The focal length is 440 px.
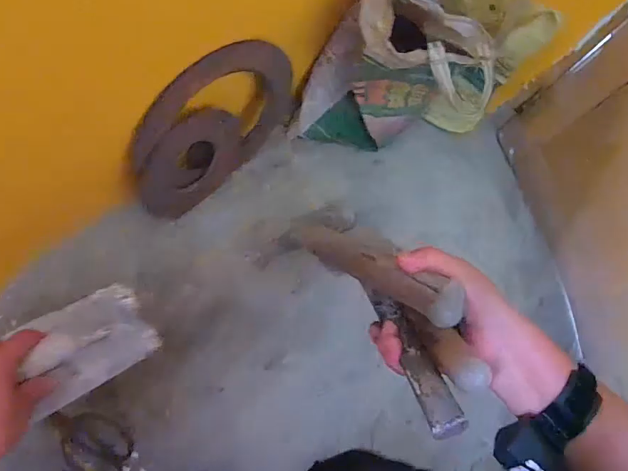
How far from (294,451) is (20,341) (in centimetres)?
42.5

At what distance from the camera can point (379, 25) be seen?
48.5cm

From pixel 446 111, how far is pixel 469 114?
0.052 m

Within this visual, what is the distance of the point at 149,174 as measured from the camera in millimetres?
521

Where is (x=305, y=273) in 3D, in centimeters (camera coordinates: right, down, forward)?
(-1.4, 6.0, 70.0)

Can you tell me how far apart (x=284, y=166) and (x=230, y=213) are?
130 mm

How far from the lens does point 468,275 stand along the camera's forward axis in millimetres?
315

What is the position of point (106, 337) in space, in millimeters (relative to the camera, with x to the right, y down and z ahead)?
(-203, 99, 389)

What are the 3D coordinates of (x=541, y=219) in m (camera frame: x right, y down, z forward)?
(0.518, -0.050, 0.897)

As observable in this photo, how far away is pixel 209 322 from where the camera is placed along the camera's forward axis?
61.9 centimetres

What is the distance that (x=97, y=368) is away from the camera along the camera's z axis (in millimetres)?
375

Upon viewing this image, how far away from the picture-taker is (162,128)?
1.590 feet

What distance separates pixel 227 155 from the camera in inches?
25.33

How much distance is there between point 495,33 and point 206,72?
515mm

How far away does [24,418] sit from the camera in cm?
27.2

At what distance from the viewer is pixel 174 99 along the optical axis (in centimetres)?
47.5
